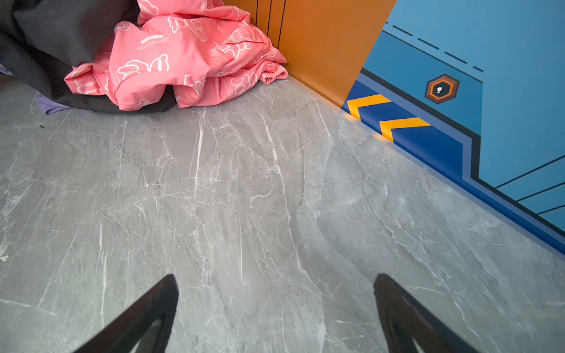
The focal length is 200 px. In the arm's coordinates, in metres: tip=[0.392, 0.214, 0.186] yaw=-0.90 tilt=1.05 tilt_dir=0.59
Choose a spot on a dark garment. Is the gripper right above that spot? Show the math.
Dark garment: at (53, 33)
Where the gripper would land: (252, 298)
Gap right in the image: about -0.269 m
Gap up in the image: about 0.261 m
Image right, in the arm's axes = (cos(yaw), sin(yaw)) = (cos(-0.90), sin(-0.90)) = (0.622, -0.783)
Image up, in the arm's axes = (-sin(yaw), cos(yaw)) = (0.783, 0.622)
Move = gap right * image right + gap up * image up = -0.269 * (0.622, -0.783) + 0.261 * (0.783, 0.622) = (0.037, 0.373) m
Goal = tip + move = (0.392, 0.214) + (0.037, 0.373) = (0.429, 0.587) m
Length of the move = sqrt(0.037^2 + 0.373^2) = 0.375 m
Lined up (within 0.02 m)? 0.375 >= 0.02, so no
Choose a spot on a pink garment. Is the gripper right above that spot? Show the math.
Pink garment: at (197, 48)
Where the gripper would land: (252, 298)
Gap right in the image: about -0.114 m
Gap up in the image: about 0.324 m
Image right, in the arm's axes = (cos(yaw), sin(yaw)) = (cos(-0.90), sin(-0.90)) = (0.622, -0.783)
Image up, in the arm's axes = (-sin(yaw), cos(yaw)) = (0.783, 0.622)
Move = gap right * image right + gap up * image up = -0.114 * (0.622, -0.783) + 0.324 * (0.783, 0.622) = (0.183, 0.291) m
Goal = tip + move = (0.392, 0.214) + (0.183, 0.291) = (0.575, 0.505) m
Length of the move = sqrt(0.183^2 + 0.291^2) = 0.344 m
Lined up (within 0.02 m)? 0.344 >= 0.02, so no
